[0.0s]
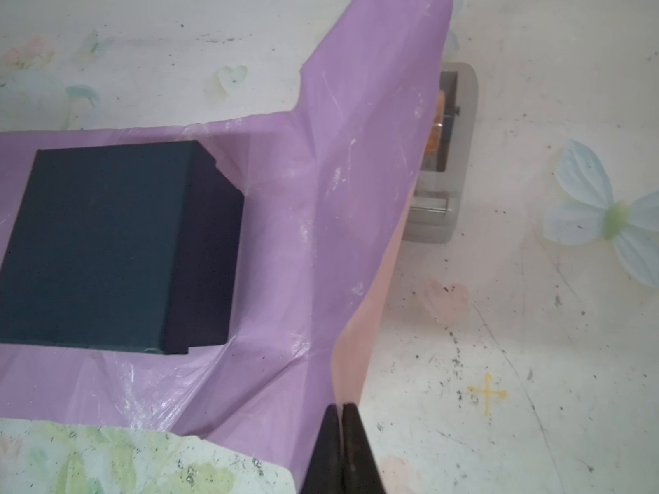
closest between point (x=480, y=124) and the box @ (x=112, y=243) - the box @ (x=112, y=243)
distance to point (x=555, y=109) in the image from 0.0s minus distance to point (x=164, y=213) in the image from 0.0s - 49mm
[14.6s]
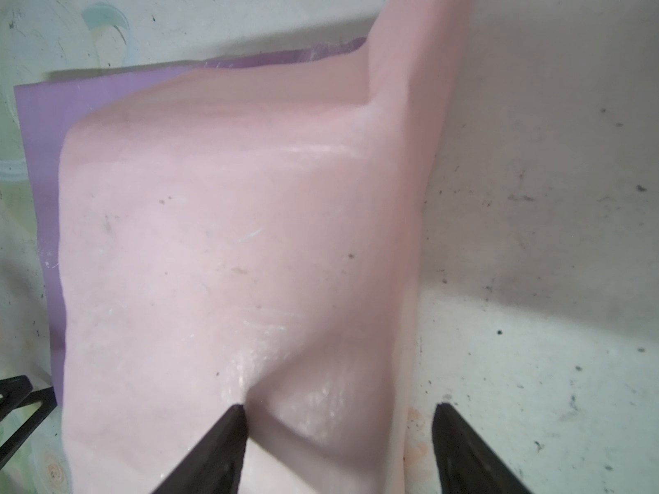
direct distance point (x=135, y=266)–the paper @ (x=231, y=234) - 44mm
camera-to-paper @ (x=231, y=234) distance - 86mm
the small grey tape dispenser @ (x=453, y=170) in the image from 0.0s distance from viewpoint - 197mm
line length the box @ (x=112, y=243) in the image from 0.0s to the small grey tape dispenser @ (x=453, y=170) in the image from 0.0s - 233mm
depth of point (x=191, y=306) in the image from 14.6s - 96mm
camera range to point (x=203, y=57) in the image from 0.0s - 322mm
